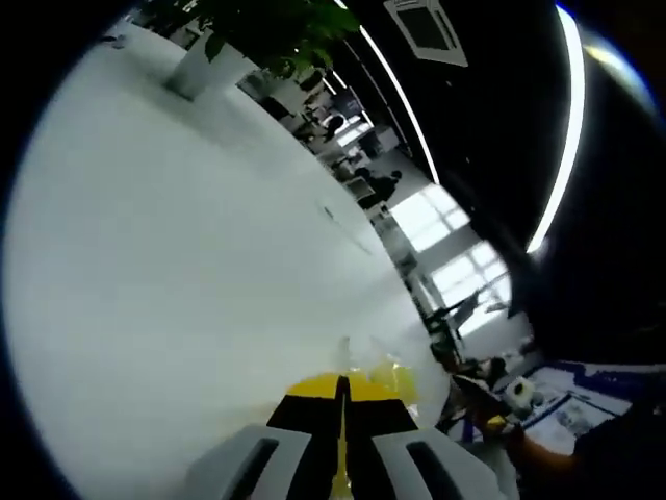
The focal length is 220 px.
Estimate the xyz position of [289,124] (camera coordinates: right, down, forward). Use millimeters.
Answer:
(-734, -1966, 2428)

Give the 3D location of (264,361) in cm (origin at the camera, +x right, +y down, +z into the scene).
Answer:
(-6.4, 7.4, 16.0)

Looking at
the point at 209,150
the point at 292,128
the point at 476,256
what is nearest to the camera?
the point at 209,150

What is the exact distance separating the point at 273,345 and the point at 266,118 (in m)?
0.80

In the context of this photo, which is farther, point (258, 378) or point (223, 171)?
point (223, 171)

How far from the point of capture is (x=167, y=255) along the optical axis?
12.4cm

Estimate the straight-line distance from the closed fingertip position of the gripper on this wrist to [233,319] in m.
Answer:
0.09

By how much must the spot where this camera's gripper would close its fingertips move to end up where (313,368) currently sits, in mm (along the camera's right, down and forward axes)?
(-28, 48, 82)

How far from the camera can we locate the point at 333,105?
2.55 m

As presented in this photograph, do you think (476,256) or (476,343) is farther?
(476,256)

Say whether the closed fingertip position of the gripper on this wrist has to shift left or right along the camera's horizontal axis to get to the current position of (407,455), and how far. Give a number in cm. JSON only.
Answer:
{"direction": "right", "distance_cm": 2.0}

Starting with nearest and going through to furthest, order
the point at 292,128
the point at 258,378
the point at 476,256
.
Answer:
the point at 258,378
the point at 292,128
the point at 476,256

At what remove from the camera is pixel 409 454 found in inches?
1.77

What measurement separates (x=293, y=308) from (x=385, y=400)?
17.4 centimetres

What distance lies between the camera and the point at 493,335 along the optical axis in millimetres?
3595

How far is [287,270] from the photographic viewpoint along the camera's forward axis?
0.871 ft

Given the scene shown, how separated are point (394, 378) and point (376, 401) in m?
0.22

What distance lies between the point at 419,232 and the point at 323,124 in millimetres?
3451

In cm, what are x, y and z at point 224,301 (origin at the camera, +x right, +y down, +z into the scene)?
(-9.6, 2.5, 15.7)

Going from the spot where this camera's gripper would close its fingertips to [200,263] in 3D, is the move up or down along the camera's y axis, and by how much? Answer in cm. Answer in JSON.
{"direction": "up", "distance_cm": 5.7}

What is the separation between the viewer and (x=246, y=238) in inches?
8.81

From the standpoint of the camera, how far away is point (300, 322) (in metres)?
0.23

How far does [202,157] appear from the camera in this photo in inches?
8.36

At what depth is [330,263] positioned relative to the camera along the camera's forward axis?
0.40 metres

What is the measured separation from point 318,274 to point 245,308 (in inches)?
6.61

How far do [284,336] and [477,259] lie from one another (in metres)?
5.08
